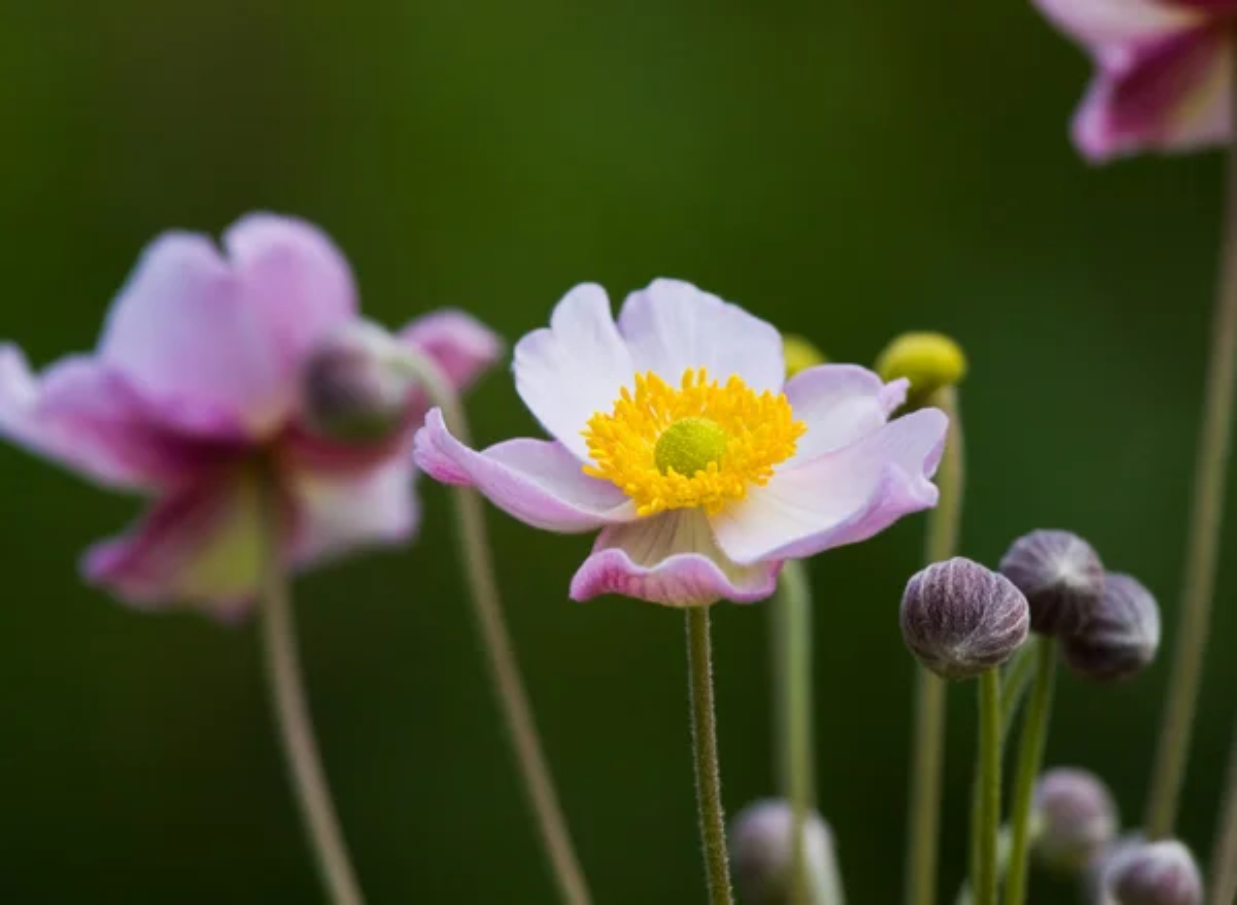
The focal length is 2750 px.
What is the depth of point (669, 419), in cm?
30.2
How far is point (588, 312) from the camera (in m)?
0.307
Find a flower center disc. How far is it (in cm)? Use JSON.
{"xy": [691, 442], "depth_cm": 29.5}
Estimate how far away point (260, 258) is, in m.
0.408
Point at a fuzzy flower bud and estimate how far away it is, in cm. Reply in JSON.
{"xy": [963, 617], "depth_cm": 27.0}
